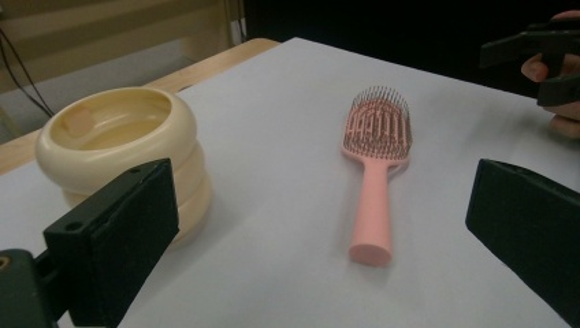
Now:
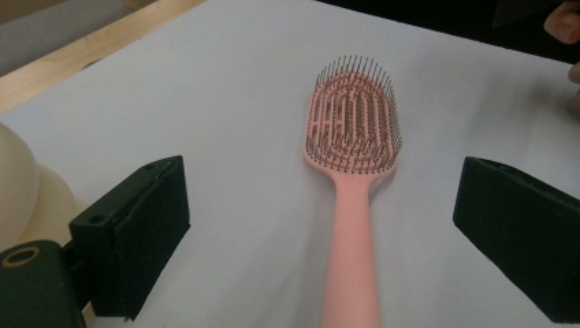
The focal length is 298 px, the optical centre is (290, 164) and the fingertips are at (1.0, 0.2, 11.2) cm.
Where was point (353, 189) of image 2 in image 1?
[376, 167]
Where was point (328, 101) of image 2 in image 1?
[361, 117]
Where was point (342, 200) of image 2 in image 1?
[367, 174]
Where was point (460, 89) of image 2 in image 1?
[462, 115]
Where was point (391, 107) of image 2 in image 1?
[407, 122]
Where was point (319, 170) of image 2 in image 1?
[352, 157]
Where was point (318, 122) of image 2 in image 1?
[352, 130]
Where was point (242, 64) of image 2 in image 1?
[296, 93]
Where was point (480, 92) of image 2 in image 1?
[478, 118]
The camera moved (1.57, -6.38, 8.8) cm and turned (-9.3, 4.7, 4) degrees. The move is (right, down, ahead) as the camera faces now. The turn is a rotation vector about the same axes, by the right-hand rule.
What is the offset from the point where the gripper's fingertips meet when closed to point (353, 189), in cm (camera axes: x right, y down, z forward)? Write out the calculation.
Same point in image 1: (376, 167)
Lens distortion: small
Without the rotation = (376, 167) rotated by (9.3, -4.7, -4) degrees = (349, 114)
Parallax in y = 114 - 189 = -75 px
Pixels from centre = 114 - 164 = -50 px
Depth = (focal length * move down - pixels from centre * move ahead) / parallax = (298 * (-6.38) - (-50) * 8.8) / (-75) = (-1901.24 - (-440)) / (-75) = -1461.24 / (-75) = 19.5 cm
Right of the camera = (x - centre x) * depth / focal length = (353 - 290) * 19.5 / 298 = 4.1 cm
Down from the camera = (y - centre y) * depth / focal length = (189 - 164) * 19.5 / 298 = 1.6 cm
Offset = (right, down, depth) - fingertips = (4.1, 1.6, 19.5) - (1.0, 0.2, 11.2) = (3.1, 1.4, 8.3) cm
Would the fingertips close on that exact spot? no
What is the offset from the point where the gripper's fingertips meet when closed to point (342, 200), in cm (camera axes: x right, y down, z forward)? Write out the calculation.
Same point in image 1: (367, 174)
Lens distortion: small
Without the rotation = (367, 174) rotated by (9.3, -4.7, -4) degrees = (341, 121)
Parallax in y = 121 - 200 = -79 px
Pixels from centre = 121 - 164 = -43 px
Depth = (focal length * move down - pixels from centre * move ahead) / parallax = (298 * (-6.38) - (-43) * 8.8) / (-79) = (-1901.24 - (-378.4)) / (-79) = -1522.84 / (-79) = 19.3 cm
Right of the camera = (x - centre x) * depth / focal length = (342 - 290) * 19.3 / 298 = 3.4 cm
Down from the camera = (y - centre y) * depth / focal length = (200 - 164) * 19.3 / 298 = 2.3 cm
Offset = (right, down, depth) - fingertips = (3.4, 2.3, 19.3) - (1.0, 0.2, 11.2) = (2.4, 2.1, 8.1) cm
Would the fingertips close on that exact spot? no
